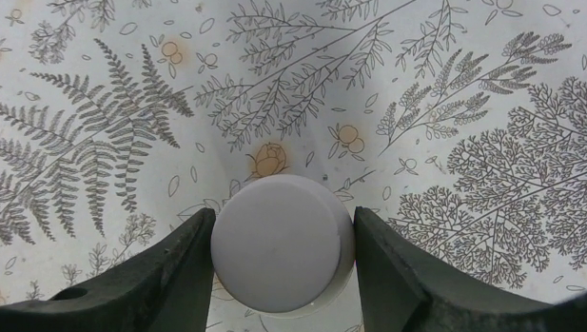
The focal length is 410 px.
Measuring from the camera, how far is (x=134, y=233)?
23.1 centimetres

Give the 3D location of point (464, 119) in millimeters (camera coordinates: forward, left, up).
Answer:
(217, -90, 24)

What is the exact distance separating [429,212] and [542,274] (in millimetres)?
67

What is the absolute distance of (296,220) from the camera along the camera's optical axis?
0.124 m

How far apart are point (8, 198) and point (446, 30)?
264 mm

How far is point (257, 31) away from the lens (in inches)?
8.84

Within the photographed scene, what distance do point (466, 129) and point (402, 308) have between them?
0.155 meters

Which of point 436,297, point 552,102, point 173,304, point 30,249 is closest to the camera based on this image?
point 436,297

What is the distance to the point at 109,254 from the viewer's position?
0.761 ft

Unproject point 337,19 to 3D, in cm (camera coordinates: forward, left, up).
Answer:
(22.1, -2.3, 7.9)

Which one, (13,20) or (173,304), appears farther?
(13,20)

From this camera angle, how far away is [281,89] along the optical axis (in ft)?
0.735

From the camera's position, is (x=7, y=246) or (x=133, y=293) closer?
(x=133, y=293)

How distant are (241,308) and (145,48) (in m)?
0.155

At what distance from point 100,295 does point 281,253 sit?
0.059 m

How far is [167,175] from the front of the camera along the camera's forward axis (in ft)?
0.751

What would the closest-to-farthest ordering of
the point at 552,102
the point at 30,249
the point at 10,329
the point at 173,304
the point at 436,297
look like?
1. the point at 10,329
2. the point at 436,297
3. the point at 173,304
4. the point at 552,102
5. the point at 30,249

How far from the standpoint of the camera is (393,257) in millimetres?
98

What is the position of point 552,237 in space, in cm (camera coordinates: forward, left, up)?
(21.5, -13.5, -3.7)

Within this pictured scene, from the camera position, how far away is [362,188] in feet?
0.727

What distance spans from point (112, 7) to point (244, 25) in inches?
3.00

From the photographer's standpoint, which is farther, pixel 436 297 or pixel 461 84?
pixel 461 84

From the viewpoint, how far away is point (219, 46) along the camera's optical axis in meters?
0.226
